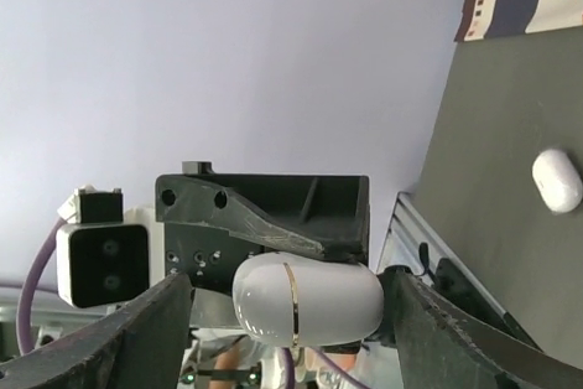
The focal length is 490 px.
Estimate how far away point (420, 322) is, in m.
0.115
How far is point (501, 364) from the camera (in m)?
0.080
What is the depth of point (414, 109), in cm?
79.1
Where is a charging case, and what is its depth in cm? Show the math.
Position in the image: (292, 300)
Opposite edges: (233, 299), (383, 299)
Span in the image = 383 − 233 = 150 px
Physical span ≈ 4.5 cm
Distance = focal length × physical span / span in the image = 490 × 4.5 / 150 = 14.7 cm
